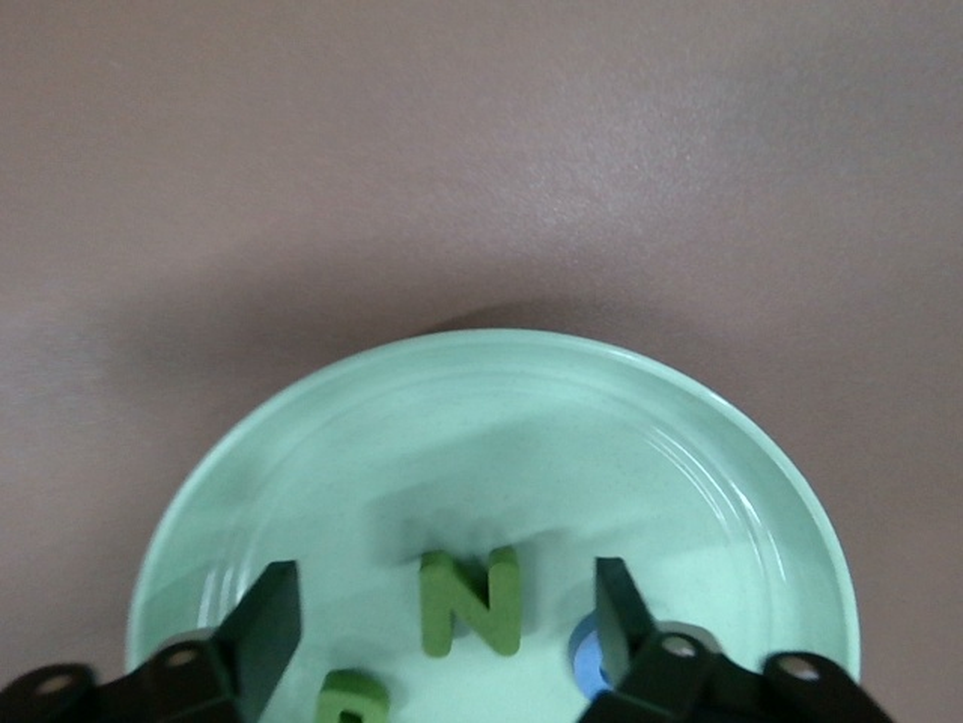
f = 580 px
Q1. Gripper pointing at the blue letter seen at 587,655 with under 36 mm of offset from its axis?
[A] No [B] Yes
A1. A

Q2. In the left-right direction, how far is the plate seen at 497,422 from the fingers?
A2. 14 mm right

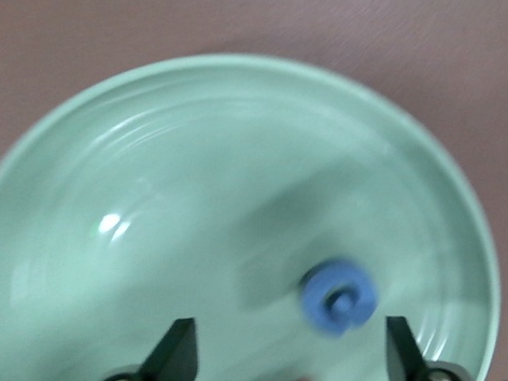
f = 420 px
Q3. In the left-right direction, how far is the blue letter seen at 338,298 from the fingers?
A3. 19 mm right

